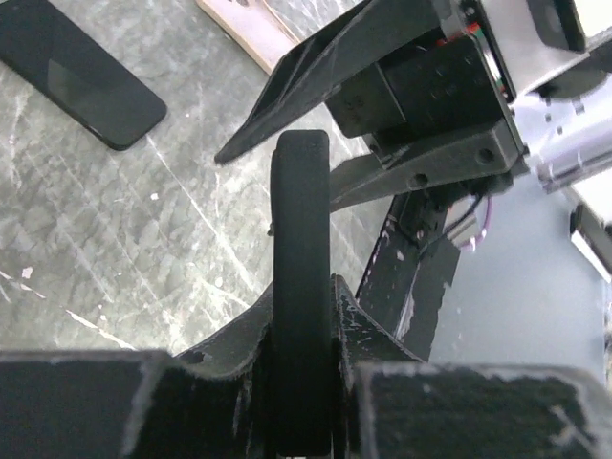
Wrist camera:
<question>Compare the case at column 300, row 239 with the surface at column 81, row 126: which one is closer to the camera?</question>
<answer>The case at column 300, row 239.</answer>
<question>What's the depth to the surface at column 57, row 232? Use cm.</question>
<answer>32.5 centimetres.</answer>
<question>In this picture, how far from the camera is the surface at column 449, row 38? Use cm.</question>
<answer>16.7 centimetres.</answer>
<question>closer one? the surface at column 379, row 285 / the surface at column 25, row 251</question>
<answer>The surface at column 25, row 251.</answer>
